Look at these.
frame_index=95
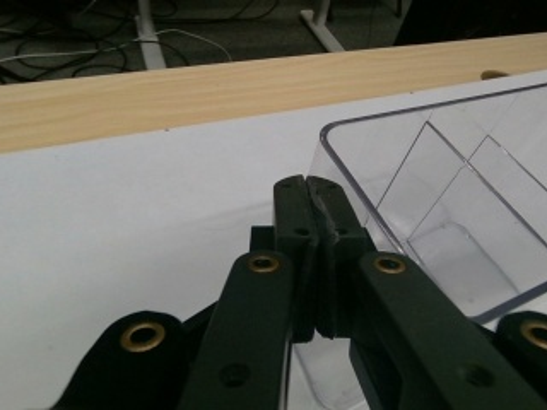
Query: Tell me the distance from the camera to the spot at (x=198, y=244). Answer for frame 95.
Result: Approx. 19.0 cm.
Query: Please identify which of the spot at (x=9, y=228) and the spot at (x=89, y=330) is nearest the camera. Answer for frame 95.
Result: The spot at (x=89, y=330).
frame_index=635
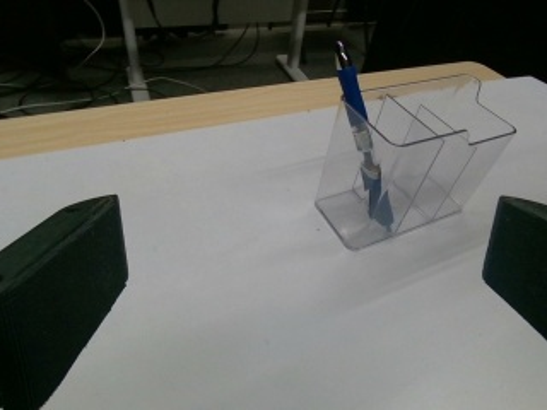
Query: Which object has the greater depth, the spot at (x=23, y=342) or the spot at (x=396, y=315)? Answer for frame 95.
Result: The spot at (x=23, y=342).
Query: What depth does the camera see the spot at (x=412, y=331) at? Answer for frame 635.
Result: Approx. 24.0 cm.
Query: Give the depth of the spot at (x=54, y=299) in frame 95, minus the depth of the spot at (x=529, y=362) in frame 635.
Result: -7.0 cm.
